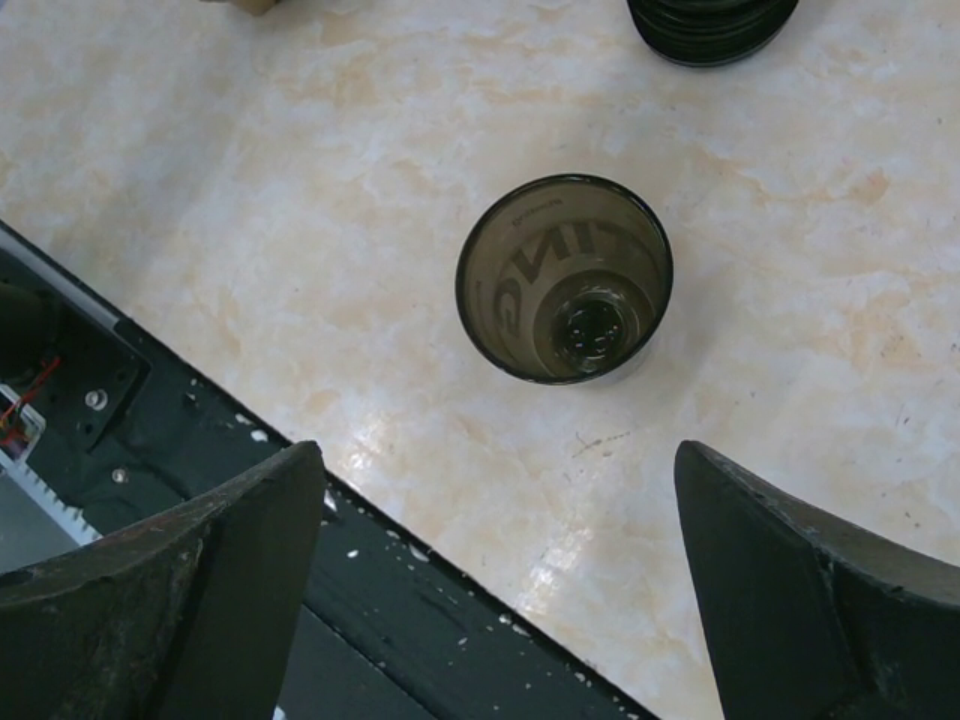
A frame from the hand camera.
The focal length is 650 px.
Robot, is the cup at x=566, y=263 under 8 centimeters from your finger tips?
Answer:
no
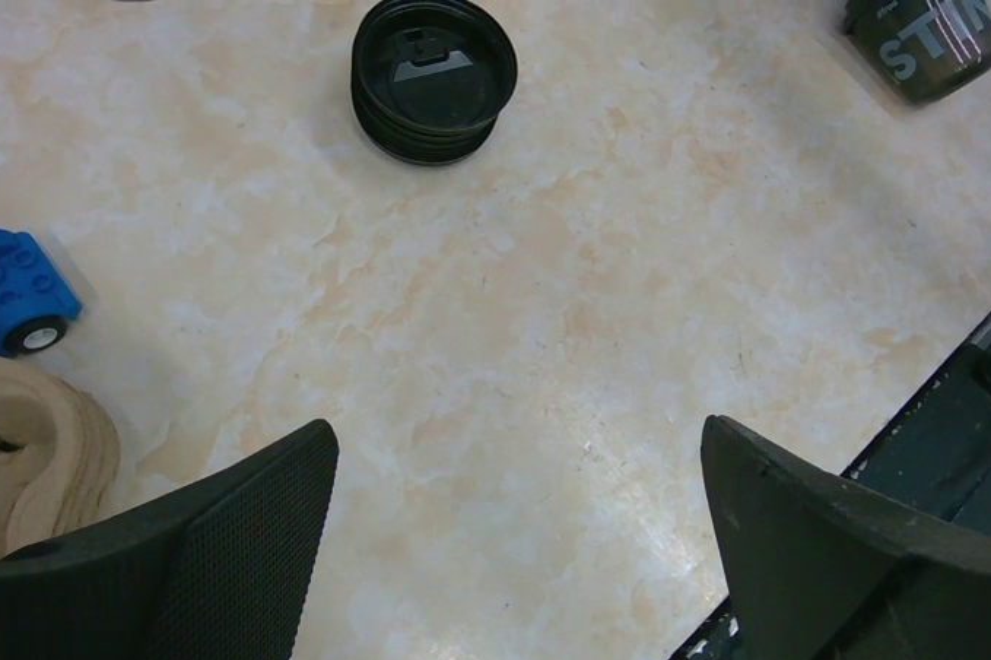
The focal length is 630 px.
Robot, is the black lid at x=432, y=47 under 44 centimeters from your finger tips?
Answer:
yes
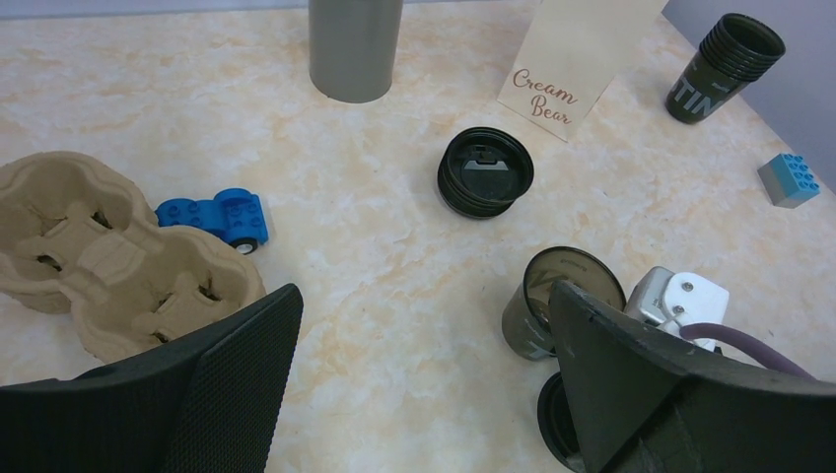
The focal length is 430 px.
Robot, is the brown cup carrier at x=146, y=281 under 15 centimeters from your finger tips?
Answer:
no
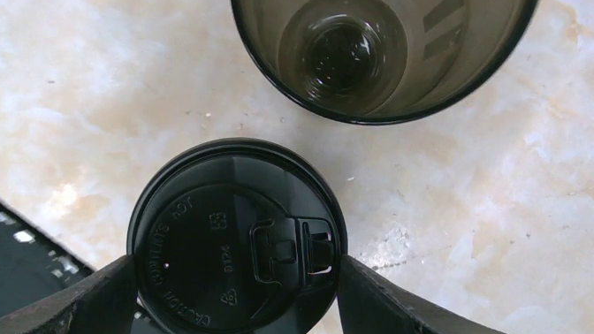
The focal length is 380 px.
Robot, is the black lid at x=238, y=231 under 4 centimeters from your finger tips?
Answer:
yes
